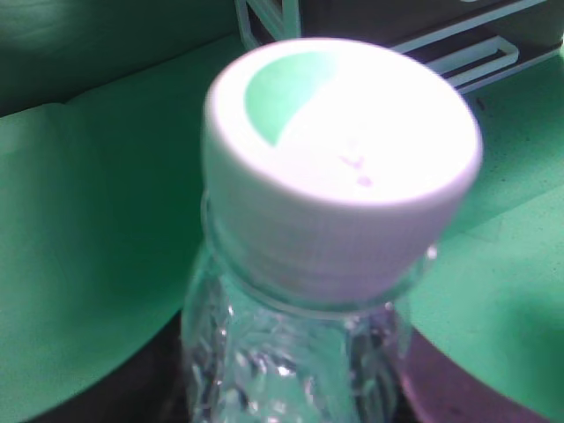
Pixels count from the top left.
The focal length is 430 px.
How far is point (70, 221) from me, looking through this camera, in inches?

~17.5 in

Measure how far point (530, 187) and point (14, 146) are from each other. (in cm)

~56.3 cm

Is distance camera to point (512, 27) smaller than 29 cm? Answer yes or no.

No

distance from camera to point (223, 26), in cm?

~57.6 cm

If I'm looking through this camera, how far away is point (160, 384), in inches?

~2.7 in

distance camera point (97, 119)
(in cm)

~52.7 cm

